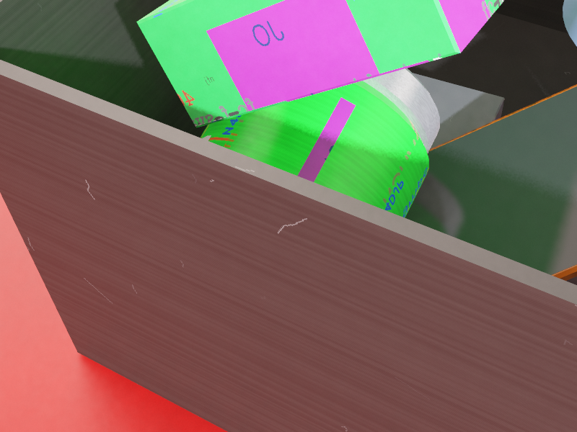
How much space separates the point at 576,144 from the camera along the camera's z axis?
0.349m

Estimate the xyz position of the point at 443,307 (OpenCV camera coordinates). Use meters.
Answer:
(0.036, 0.022, 0.198)

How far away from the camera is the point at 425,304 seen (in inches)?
7.93

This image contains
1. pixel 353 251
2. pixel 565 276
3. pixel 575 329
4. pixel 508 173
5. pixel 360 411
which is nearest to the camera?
pixel 575 329

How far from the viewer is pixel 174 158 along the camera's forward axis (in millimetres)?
212

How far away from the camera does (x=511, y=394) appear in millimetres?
210

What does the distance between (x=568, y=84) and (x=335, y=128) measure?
215 millimetres

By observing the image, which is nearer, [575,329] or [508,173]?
[575,329]

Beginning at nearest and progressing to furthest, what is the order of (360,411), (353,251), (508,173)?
(353,251)
(360,411)
(508,173)

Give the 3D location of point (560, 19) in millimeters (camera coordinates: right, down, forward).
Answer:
(153, -111, 476)

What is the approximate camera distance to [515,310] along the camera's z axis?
18.5 cm

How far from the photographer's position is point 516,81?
0.458 metres

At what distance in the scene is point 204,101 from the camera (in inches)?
10.01

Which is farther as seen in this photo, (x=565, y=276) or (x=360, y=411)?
(x=565, y=276)

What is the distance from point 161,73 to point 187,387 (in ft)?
0.407

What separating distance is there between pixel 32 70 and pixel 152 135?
0.082m

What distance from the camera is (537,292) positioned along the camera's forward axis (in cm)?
17.7

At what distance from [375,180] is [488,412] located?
0.099 metres

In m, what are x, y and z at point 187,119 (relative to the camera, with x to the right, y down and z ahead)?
(-0.044, -0.042, 0.370)

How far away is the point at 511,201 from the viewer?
1.134 ft

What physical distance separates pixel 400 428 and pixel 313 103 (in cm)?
11.2

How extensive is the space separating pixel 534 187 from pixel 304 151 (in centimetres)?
11.2
